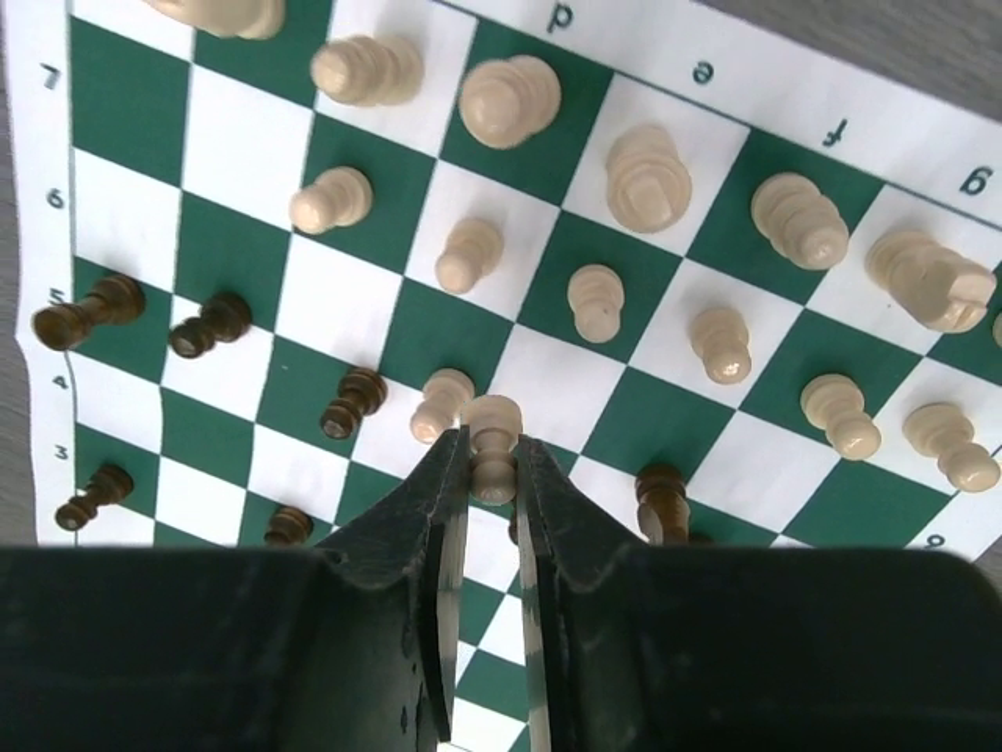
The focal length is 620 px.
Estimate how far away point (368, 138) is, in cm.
17.0
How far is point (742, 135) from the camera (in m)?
0.154
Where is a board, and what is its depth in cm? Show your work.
Pixel: (168, 140)
Opposite edges: (22, 268), (867, 279)
Apparent size = √((867 − 22)² + (279 − 268)²) = 845 px
Real size ≈ 27.0 cm
Distance = focal length × real size / apparent size = 620 × 27.0 / 845 = 19.8 cm
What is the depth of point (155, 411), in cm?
23.0
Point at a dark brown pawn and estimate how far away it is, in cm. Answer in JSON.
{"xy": [116, 301], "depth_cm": 19.9}
